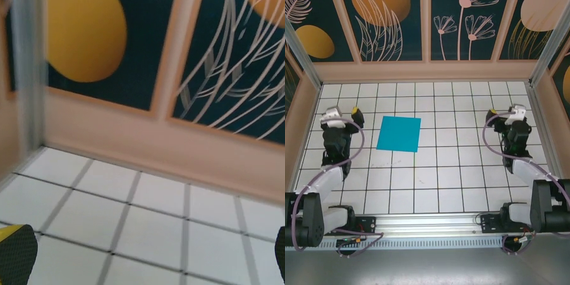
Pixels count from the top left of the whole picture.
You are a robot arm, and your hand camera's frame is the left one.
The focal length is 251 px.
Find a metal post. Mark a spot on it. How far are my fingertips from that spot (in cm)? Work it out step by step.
Where the fingertips would meet: at (156, 237), depth ≈ 9.4 cm
Metal post: at (29, 69), depth ≈ 46.3 cm
Ahead = object depth - fingertip depth = 46.3 - 9.4 = 36.9 cm
Right of the fingertips ≈ -23.1 cm
Down from the fingertips ≈ -17.8 cm
Straight-line distance = √(ahead² + right² + down²) = √(36.9² + (-23.1)² + (-17.8)²) = 47.0 cm
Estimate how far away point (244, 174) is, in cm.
52.2
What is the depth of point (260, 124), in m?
0.471
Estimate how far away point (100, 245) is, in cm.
34.0
